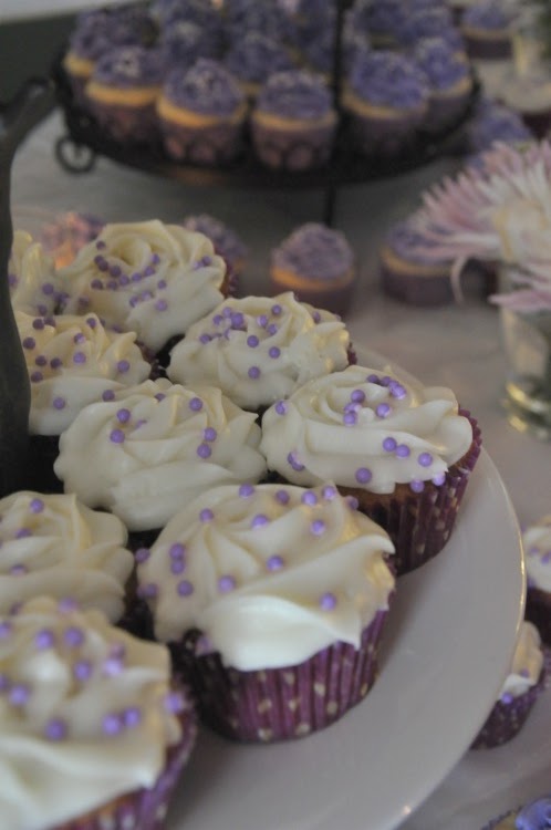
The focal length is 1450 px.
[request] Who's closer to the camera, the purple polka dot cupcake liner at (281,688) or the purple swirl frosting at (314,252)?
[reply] purple polka dot cupcake liner
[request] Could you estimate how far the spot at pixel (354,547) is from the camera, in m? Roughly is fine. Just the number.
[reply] 0.41
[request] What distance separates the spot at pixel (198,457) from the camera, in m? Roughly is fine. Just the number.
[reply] 0.46
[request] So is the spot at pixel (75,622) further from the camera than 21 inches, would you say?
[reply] No
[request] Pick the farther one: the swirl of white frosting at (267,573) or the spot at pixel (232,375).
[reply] spot at pixel (232,375)
